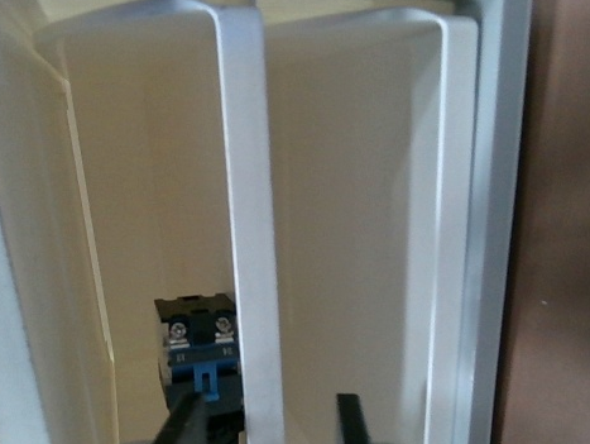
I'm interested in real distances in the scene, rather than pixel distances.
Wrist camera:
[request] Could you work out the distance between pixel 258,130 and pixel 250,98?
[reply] 8 mm
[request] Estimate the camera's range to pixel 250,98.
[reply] 123 mm
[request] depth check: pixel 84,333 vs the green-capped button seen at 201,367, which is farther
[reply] Pixel 84,333
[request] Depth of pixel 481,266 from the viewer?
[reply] 159 mm
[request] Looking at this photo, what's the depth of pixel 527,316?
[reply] 163 mm
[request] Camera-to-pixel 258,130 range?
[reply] 126 mm
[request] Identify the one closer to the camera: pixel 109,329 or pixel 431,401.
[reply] Pixel 431,401
